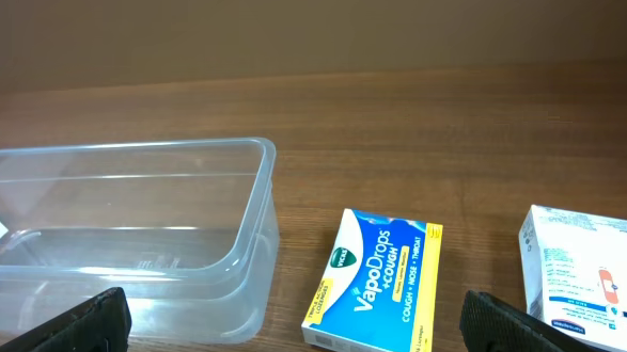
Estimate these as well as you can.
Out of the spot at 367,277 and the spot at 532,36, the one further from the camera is the spot at 532,36.
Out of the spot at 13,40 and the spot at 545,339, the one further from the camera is the spot at 13,40.
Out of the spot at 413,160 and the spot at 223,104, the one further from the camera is the spot at 223,104.
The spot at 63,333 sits 6.6 cm from the camera.
